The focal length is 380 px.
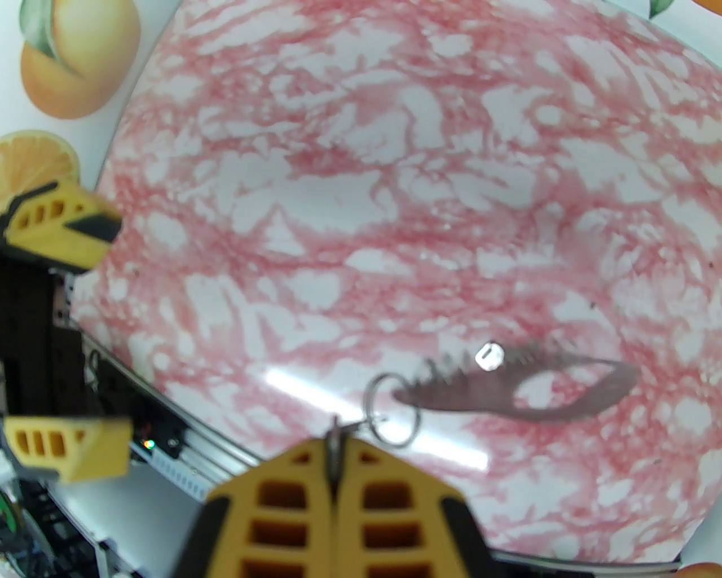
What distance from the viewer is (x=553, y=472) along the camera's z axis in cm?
30.0

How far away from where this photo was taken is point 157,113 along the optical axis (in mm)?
489

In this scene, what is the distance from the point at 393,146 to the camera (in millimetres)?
372

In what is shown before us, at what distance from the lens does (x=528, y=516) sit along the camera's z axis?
0.30m

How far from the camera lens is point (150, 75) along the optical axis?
506 millimetres

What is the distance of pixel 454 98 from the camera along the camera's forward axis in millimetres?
353

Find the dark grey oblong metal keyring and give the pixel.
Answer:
[451, 395]

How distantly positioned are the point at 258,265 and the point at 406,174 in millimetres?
188

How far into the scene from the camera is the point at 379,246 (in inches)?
14.67

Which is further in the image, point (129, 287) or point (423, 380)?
point (129, 287)

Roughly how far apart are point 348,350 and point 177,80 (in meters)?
0.46

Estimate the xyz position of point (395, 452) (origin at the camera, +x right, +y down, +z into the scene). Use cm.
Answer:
(5.9, 18.7, 35.7)

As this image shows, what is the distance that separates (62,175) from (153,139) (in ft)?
0.75

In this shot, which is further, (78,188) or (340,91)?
(340,91)

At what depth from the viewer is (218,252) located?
1.422ft

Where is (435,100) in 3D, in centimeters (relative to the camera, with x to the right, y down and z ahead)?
(10.2, -18.2, 36.0)

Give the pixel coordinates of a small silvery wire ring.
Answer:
(393, 412)

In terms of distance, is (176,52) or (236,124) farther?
(176,52)

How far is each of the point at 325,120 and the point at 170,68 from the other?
317 mm
